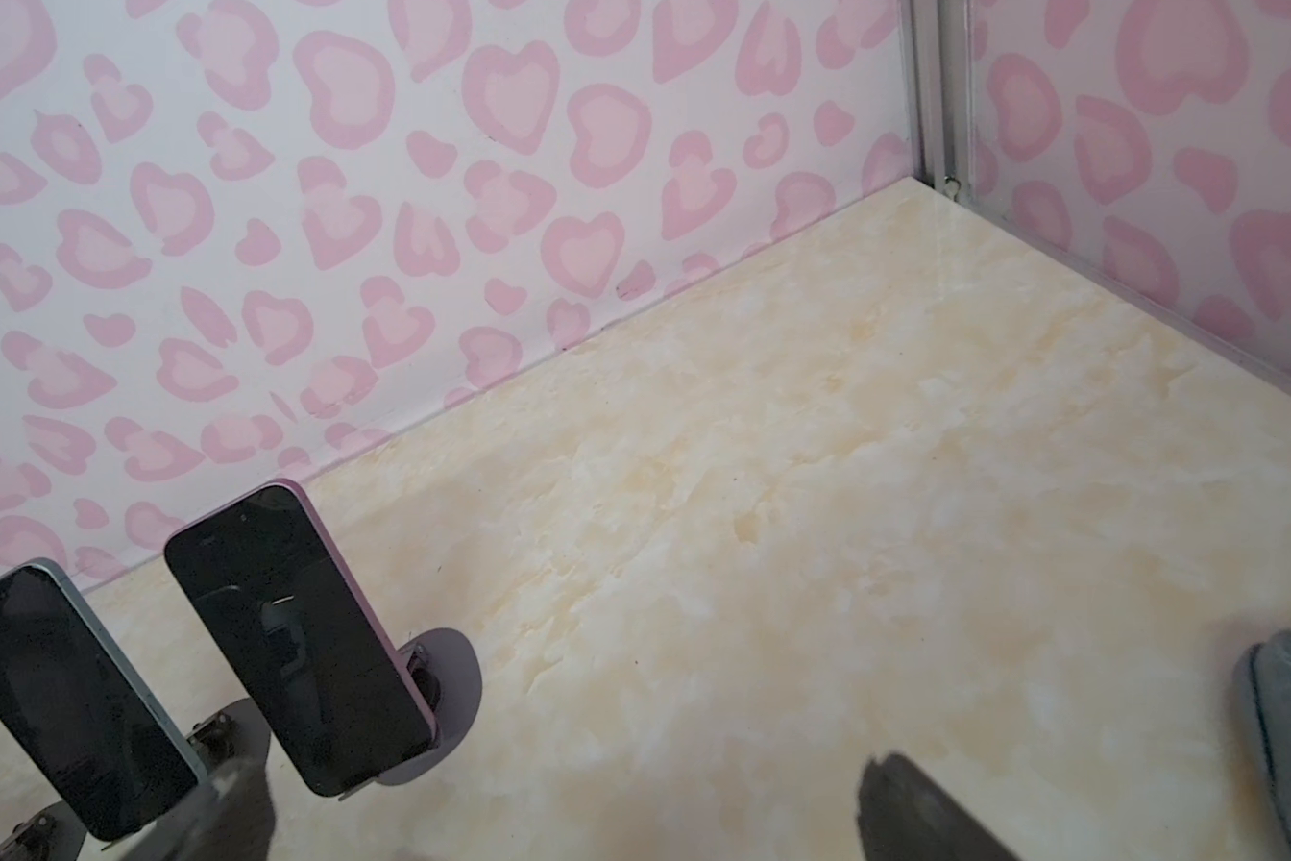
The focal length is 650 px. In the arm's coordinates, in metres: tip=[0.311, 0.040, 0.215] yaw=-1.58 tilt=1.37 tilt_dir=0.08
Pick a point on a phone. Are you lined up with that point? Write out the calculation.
Phone: pixel (23, 637)
Spot straight below the gripper: below the image
Error right in the image ≈ -0.325 m
Error up in the image ≈ 0.153 m
Image right, in the arm's axes = (cos(yaw), sin(yaw)) = (cos(-1.58), sin(-1.58)) = (-0.009, -1.000)
Image up, in the arm's axes = (-sin(yaw), cos(yaw)) = (1.000, -0.009)
Move = error right × image right + error up × image up = -0.325 × (-0.009, -1.000) + 0.153 × (1.000, -0.009) = (0.156, 0.324) m
Target = tip + move = (0.311, 0.040) + (0.156, 0.324) = (0.467, 0.364) m
Distance to move = √(0.156² + 0.324²) = 0.360 m
Lined up (within 0.02 m)? 0.360 ≥ 0.02, so no
